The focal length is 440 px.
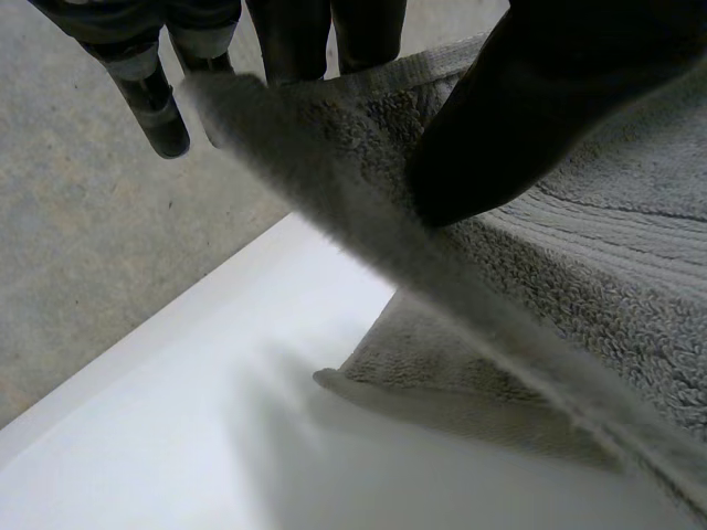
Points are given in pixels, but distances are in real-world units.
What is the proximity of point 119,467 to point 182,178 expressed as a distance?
36.7cm

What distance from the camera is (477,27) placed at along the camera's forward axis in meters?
0.749

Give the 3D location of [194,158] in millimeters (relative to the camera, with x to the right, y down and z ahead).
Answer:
(-205, -142, 556)

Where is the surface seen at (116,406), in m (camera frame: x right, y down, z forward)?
(-0.207, 0.120, 0.374)

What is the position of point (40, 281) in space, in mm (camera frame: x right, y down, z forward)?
(-361, 14, 493)

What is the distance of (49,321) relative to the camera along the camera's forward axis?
0.503 metres

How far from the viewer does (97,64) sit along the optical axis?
0.491 metres

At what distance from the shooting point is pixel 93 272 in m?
0.518

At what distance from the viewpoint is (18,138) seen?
1.527 feet

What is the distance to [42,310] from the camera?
0.499m

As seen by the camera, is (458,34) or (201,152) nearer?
(201,152)

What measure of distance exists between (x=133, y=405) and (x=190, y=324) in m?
0.114

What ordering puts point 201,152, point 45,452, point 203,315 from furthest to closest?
point 201,152 > point 203,315 > point 45,452

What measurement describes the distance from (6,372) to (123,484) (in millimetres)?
331

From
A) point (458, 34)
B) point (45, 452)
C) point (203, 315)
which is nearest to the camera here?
point (45, 452)

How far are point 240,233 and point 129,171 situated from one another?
15.4 centimetres

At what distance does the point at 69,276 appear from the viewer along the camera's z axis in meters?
0.506

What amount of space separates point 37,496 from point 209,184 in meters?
0.379

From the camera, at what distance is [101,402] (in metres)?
0.401

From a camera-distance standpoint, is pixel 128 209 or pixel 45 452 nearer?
pixel 45 452

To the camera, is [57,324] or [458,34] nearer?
[57,324]

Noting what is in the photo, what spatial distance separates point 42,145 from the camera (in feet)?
1.565

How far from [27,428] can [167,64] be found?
0.438m
